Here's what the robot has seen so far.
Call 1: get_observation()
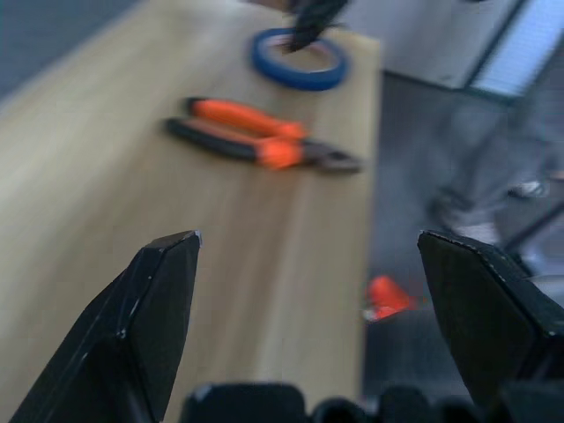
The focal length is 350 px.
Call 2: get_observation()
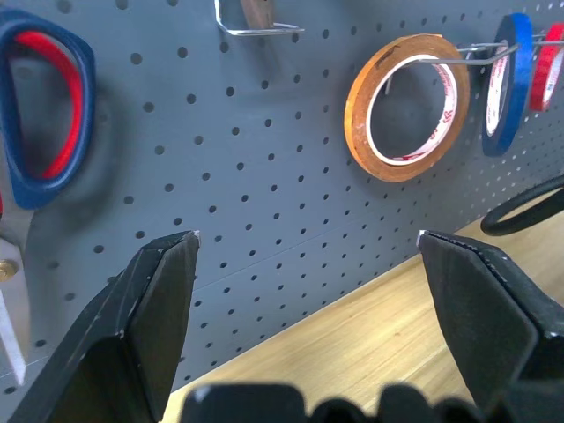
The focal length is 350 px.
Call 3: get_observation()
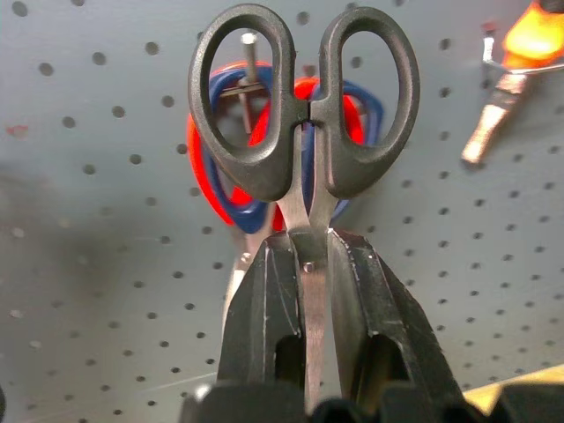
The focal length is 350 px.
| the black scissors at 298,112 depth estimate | 0.09 metres |
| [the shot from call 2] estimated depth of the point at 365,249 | 0.36 metres |
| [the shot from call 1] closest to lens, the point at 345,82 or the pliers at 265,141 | the pliers at 265,141 |
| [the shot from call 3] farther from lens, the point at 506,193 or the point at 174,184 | the point at 506,193 |
